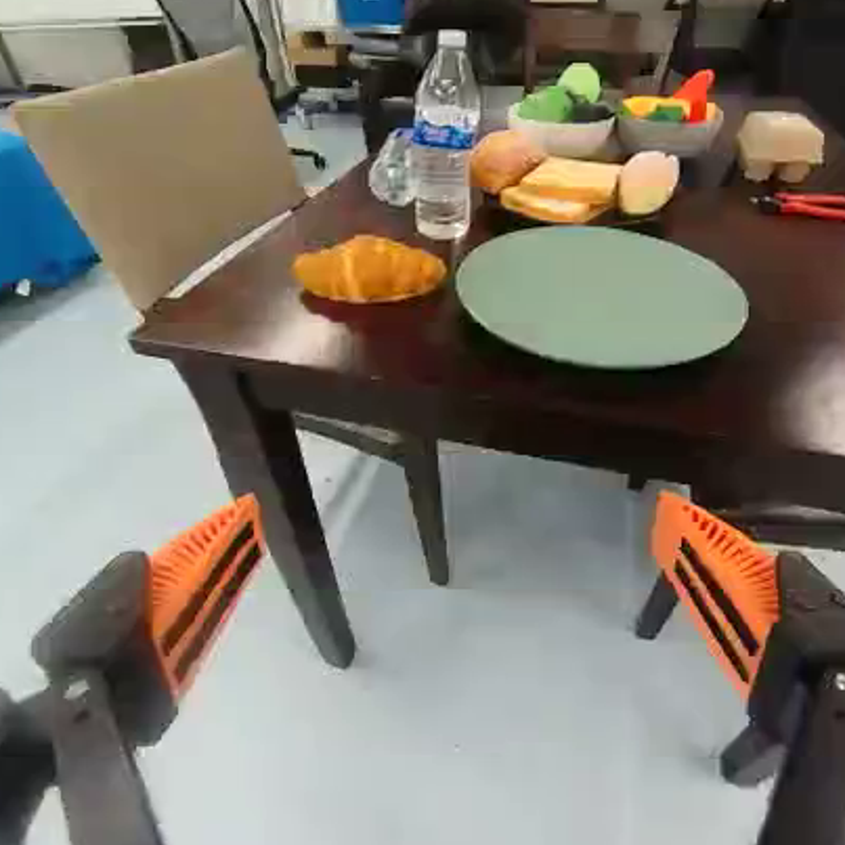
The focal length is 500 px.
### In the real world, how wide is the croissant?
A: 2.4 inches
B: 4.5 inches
A

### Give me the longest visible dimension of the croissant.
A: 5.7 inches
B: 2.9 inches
A

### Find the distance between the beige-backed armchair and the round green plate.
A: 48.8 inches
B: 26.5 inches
B

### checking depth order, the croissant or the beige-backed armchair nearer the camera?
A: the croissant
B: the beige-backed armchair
A

